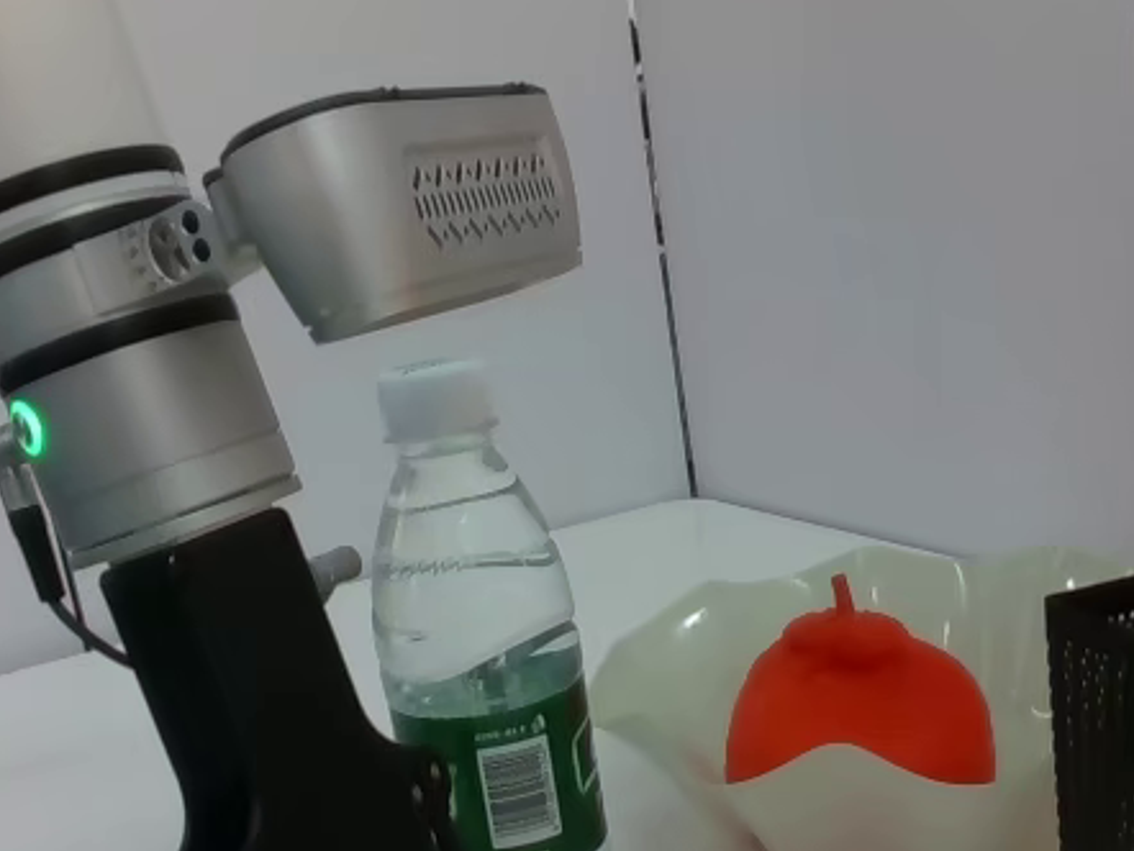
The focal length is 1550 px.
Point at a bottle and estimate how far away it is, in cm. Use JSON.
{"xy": [470, 588], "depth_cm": 43.5}
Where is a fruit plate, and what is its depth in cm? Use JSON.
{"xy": [837, 816], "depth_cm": 44.6}
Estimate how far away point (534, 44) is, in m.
0.940
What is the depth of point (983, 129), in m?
0.714
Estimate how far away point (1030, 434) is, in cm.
73.8
